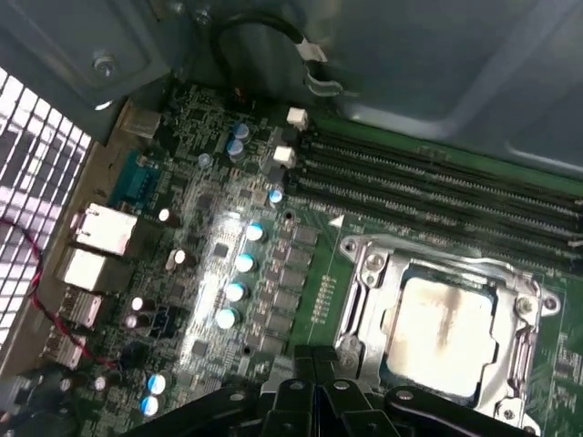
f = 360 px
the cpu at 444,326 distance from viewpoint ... 159 millimeters
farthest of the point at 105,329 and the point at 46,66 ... the point at 105,329
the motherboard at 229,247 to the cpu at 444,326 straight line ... 106 millimeters
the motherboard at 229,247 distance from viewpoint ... 178 millimeters
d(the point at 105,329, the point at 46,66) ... 113 millimeters
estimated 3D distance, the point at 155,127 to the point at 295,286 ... 98 millimeters
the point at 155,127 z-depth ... 166 millimeters
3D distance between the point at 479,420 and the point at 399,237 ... 93 millimeters
